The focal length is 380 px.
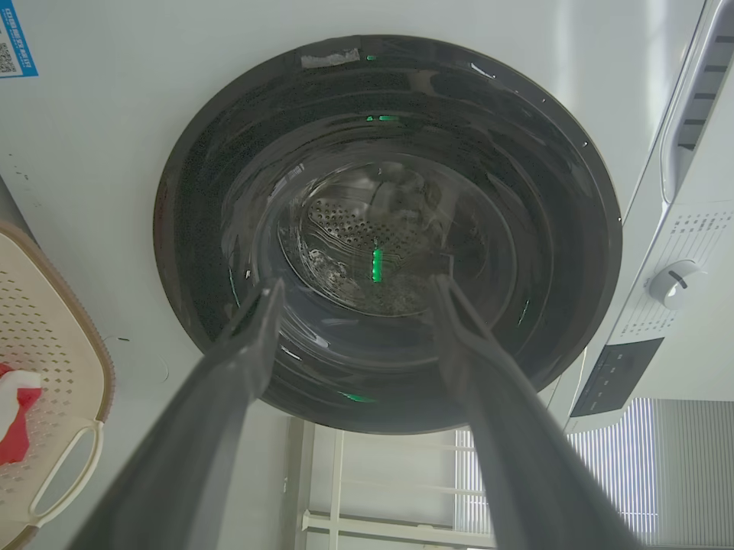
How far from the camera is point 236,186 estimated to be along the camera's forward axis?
1.239 ft

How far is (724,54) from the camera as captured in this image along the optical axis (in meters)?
0.30

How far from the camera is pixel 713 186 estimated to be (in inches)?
14.51

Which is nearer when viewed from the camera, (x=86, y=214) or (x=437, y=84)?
(x=437, y=84)

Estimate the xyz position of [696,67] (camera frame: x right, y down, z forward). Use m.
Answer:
(0.289, -0.182, 0.309)

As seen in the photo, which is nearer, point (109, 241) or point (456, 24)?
point (456, 24)

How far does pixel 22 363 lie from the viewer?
45.5cm

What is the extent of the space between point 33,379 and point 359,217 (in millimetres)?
461

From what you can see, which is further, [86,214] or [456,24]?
[86,214]

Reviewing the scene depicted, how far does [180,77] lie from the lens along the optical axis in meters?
0.35

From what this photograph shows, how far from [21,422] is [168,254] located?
0.27 metres

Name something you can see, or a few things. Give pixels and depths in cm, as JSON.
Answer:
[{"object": "basket", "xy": [14, 305], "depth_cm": 40.6}]

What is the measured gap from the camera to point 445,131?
12.85 inches

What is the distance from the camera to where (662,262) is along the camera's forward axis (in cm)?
43.7

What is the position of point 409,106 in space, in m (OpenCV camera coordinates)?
(0.036, -0.144, 0.315)

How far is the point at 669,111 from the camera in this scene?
332 mm

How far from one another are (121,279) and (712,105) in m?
0.69

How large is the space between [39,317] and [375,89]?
0.45 metres
